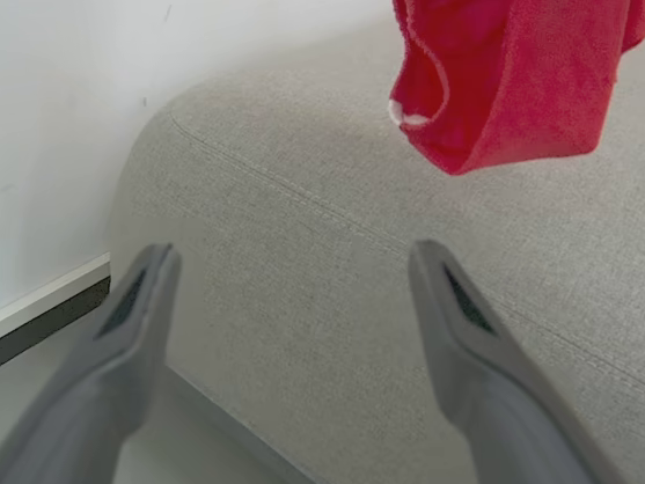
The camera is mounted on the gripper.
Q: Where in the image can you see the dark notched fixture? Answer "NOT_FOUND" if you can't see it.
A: NOT_FOUND
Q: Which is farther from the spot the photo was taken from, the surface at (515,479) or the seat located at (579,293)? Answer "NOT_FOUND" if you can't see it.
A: the seat located at (579,293)
